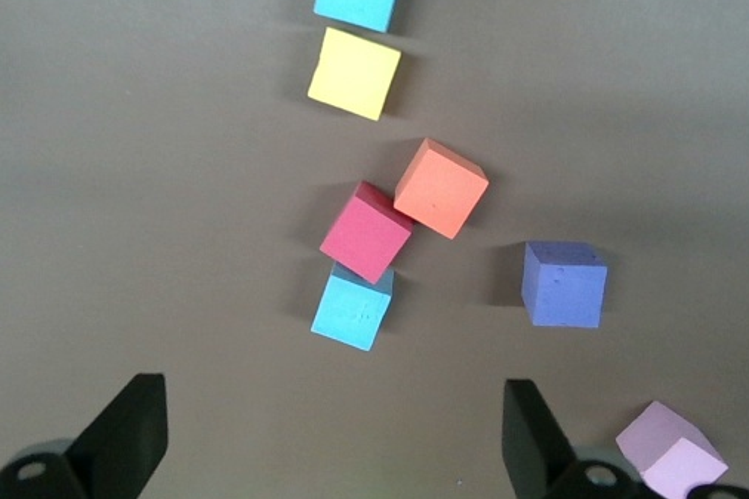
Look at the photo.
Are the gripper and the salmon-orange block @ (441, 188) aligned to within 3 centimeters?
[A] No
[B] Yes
A
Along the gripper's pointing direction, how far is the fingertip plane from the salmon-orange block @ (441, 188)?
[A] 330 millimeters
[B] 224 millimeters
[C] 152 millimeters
A
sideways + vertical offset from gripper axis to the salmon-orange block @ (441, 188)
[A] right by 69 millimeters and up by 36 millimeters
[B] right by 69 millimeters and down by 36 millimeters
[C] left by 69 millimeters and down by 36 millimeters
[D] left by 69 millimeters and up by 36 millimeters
A
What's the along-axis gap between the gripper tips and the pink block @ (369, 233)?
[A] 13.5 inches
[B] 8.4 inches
A
